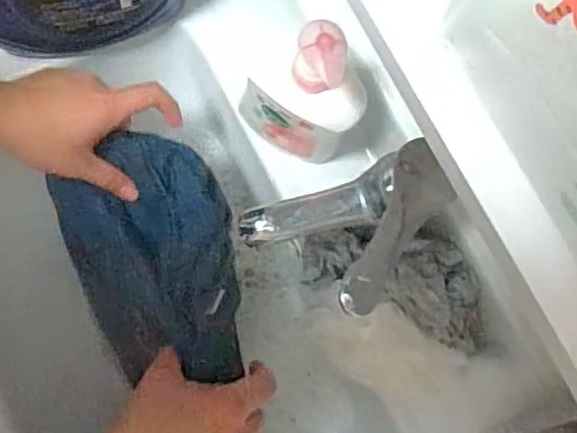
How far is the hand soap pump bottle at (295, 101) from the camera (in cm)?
50.2
